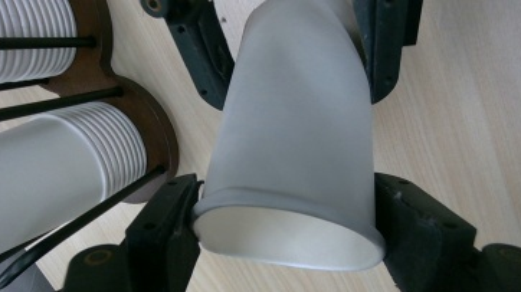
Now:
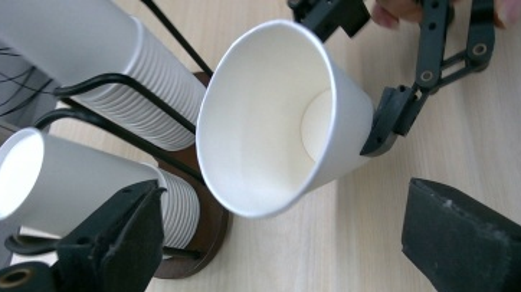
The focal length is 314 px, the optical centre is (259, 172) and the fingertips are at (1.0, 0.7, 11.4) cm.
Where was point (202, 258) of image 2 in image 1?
[168, 168]
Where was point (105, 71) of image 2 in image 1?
out of view
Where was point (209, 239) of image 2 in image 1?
[163, 149]
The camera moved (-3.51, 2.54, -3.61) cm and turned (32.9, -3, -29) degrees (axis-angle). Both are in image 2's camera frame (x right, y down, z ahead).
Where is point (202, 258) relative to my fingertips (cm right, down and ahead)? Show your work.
Match in image 1: (168, 168)
Lens distortion: small
Without the rotation = (168, 168) rotated by (-32.9, 3, 29) degrees = (141, 309)
Shift in x = 141 − 202 = -61 px
Pixels from centre = 141 − 259 = -118 px
Depth = (focal length × move right − pixels from centre × move ahead) / shift = (314 × (-3.51) − (-118) × (-3.61)) / (-61) = (-1102.14 − 425.98) / (-61) = -1528.12 / (-61) = 25.1 cm
Right of the camera = (x − centre x) × depth / focal length = (202 − 259) × 25.1 / 314 = -4.6 cm
Down from the camera = (y − centre y) × depth / focal length = (258 − 172) × 25.1 / 314 = 6.9 cm
From the fingertips = (right, down, depth) − fingertips = (-4.6, 6.9, 25.1) − (1.0, 0.7, 11.4) = (-5.6, 6.2, 13.7) cm
Would the fingertips close on that exact spot? no
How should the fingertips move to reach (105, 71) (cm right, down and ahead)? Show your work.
Match in image 1: out of view, so can't triangulate
Estimated depth ≈ 20.3 cm
Right of the camera ≈ -10.0 cm
Down from the camera ≈ -6.7 cm
From the fingertips = (right, down, depth) − fingertips = (-10.0, -6.7, 20.3) − (1.0, 0.7, 11.4) = (-11.0, -7.4, 8.9) cm
Would the fingertips close on that exact spot? no
